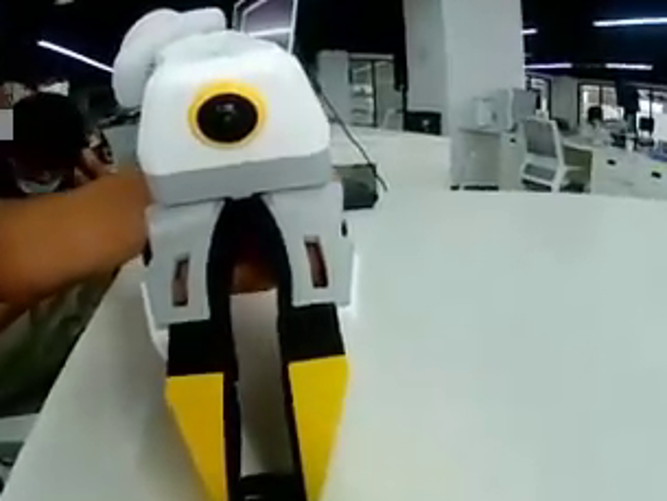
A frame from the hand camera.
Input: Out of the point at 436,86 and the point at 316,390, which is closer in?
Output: The point at 316,390
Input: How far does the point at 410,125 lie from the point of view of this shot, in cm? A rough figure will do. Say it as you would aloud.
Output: Five hundred three centimetres
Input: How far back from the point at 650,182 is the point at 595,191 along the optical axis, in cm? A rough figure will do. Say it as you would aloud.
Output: Forty-three centimetres
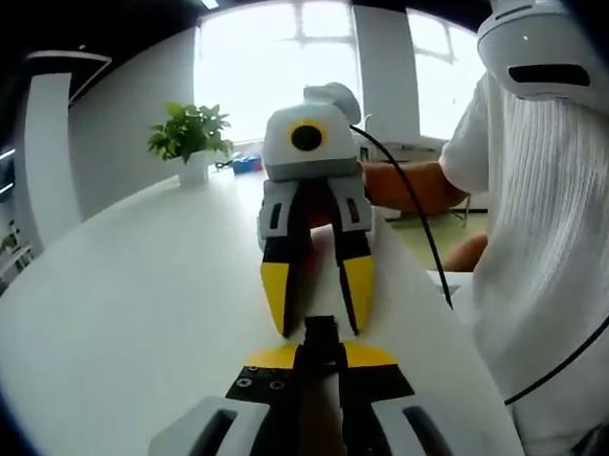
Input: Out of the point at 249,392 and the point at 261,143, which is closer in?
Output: The point at 249,392
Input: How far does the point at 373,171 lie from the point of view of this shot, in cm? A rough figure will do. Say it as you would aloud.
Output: Thirty centimetres
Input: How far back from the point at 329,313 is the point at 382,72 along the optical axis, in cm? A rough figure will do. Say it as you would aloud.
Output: One hundred fifty centimetres
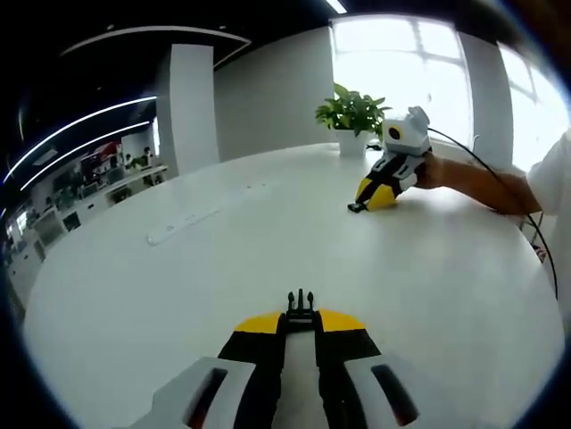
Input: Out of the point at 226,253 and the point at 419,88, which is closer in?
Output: The point at 226,253
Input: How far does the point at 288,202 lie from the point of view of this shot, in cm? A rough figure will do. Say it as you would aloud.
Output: Thirty-three centimetres
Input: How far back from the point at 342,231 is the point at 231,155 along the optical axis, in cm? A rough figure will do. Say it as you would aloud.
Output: Two hundred sixty-seven centimetres
